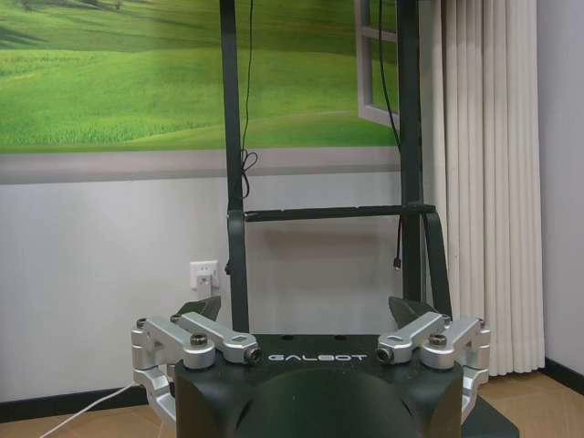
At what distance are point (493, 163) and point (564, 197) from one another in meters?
0.237

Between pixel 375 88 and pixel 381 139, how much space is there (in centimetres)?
16.2

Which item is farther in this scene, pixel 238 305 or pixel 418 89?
pixel 418 89

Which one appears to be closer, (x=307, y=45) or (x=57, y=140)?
(x=57, y=140)

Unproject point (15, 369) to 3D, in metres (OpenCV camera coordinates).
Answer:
(-0.792, 0.423, 1.023)

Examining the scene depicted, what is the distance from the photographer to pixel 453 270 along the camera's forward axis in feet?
3.508

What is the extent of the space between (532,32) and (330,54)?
61.1cm

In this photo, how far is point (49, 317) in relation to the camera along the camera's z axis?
1029 millimetres

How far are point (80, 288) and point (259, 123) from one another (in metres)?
0.724

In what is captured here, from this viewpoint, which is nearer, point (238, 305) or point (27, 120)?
point (238, 305)

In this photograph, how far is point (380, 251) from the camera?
47.10 inches

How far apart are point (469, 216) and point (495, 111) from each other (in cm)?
32.8

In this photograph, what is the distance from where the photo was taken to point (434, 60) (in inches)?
40.89

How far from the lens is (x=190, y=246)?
1084mm

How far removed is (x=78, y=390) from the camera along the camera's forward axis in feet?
3.460

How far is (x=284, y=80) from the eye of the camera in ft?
3.598

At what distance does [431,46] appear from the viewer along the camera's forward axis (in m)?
1.046

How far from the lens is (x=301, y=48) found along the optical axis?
1099 millimetres

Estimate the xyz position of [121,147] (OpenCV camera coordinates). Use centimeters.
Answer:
(-48.5, -22.0, 102.9)

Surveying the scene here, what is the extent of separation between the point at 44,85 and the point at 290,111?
2.294 ft

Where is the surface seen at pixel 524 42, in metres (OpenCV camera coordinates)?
(0.713, -0.548, 1.070)
